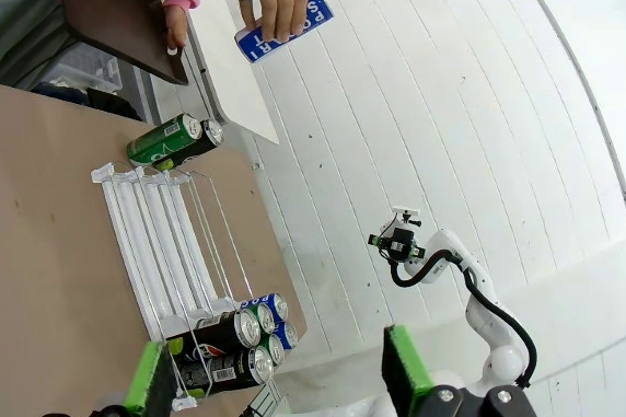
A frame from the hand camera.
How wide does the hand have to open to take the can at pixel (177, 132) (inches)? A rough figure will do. 2 inches
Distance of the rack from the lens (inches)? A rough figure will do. 25 inches
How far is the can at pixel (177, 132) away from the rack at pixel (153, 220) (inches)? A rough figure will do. 6 inches
